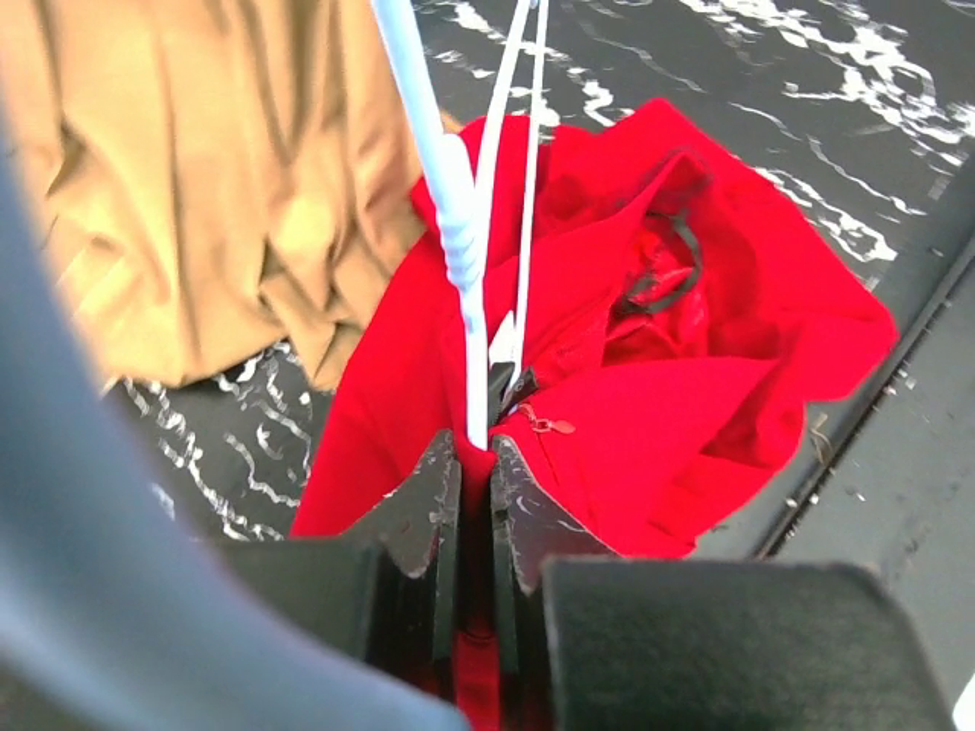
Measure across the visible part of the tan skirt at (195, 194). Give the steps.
Real size: about 24.0 cm
Endpoints: (28, 194), (407, 194)
Apparent size = 407 - 28 = 379 px
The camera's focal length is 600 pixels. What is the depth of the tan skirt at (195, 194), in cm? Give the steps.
Depth = focal length * real size / apparent size = 600 * 24.0 / 379 = 38.0 cm
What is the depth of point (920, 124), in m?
0.41
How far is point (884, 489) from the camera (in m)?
0.36
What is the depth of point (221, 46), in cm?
34.8
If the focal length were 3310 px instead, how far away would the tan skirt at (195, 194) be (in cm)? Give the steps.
Depth = focal length * real size / apparent size = 3310 * 24.0 / 379 = 209.6 cm
